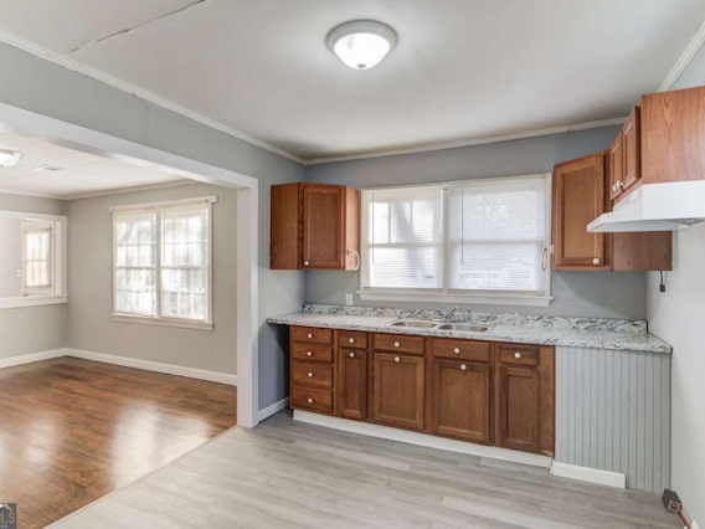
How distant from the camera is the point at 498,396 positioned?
3.03m

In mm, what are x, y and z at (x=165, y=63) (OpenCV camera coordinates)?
(-1069, -1144, 2221)

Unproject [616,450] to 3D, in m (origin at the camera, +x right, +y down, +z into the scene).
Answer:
(1.76, 1.24, 2.73)

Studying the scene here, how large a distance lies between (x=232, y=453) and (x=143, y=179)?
3.69m

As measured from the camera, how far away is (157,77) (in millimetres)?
2379

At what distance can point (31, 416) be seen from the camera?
12.3 ft

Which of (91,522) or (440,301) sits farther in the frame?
(440,301)

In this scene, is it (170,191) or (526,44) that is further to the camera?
(170,191)

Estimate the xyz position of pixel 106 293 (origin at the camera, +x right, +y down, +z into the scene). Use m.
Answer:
(-3.75, 0.44, 5.87)

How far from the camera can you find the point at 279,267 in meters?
3.88

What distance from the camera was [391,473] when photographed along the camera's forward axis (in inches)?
112

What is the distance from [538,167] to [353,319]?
2130 millimetres

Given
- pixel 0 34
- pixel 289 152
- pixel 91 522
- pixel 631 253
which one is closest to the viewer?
pixel 0 34

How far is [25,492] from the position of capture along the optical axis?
248 cm

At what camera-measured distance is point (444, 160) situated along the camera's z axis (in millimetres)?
3843

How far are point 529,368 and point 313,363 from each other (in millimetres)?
1813

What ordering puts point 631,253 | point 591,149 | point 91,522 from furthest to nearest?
point 591,149
point 631,253
point 91,522

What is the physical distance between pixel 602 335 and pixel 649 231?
0.85 meters

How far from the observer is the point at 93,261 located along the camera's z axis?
6007mm

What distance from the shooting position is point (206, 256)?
5.04 metres

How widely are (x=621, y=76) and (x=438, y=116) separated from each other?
1.15m

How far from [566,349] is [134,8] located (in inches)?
127
